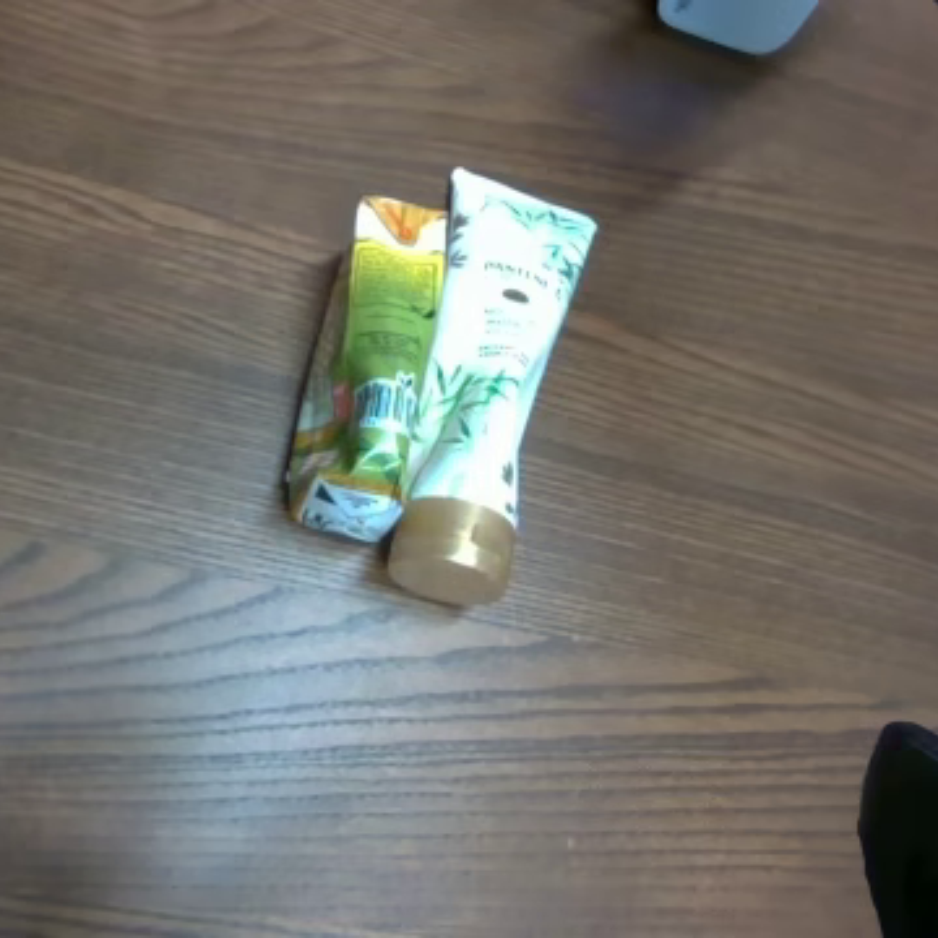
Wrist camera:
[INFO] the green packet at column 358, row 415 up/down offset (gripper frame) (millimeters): down: 46
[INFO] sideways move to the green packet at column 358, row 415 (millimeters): left: 17
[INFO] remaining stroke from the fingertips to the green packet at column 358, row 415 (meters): 0.217
